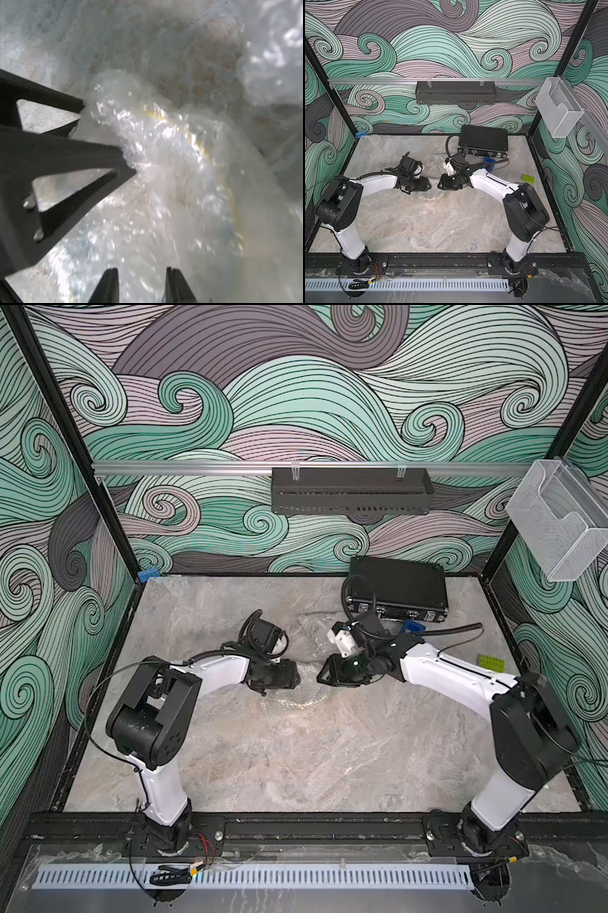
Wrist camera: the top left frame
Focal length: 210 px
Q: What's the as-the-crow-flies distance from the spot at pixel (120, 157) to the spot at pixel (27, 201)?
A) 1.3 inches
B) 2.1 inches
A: B
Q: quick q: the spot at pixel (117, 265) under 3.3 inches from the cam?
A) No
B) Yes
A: A
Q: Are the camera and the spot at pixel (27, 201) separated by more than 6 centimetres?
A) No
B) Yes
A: B
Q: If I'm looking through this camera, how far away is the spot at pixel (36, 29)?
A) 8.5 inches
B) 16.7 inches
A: A
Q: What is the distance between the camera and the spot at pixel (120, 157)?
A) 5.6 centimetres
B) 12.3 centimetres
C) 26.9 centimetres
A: B
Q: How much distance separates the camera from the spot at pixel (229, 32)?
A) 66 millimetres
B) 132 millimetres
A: B
